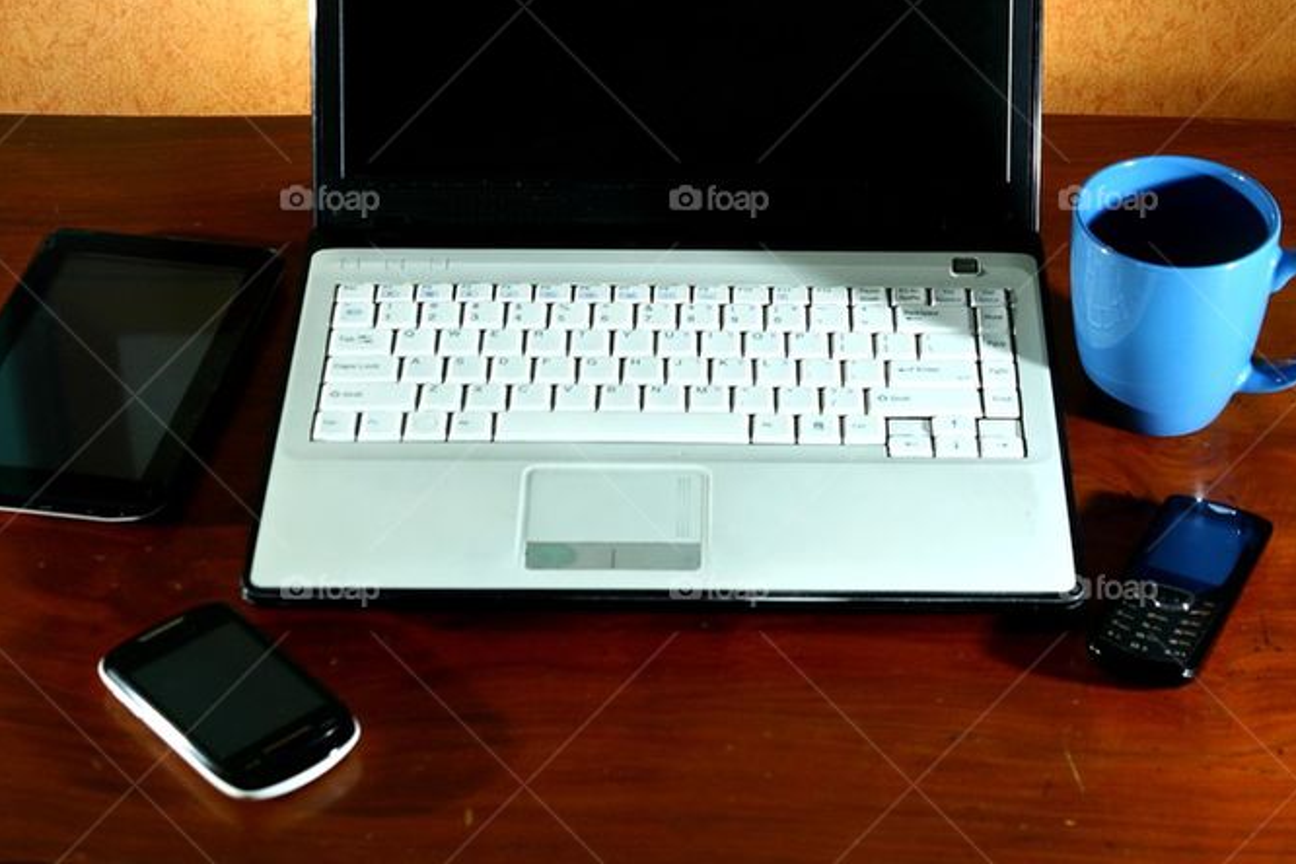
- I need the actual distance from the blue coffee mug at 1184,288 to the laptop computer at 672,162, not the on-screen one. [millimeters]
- 241 millimeters
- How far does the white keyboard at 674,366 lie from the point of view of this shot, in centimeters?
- 126.3 centimeters
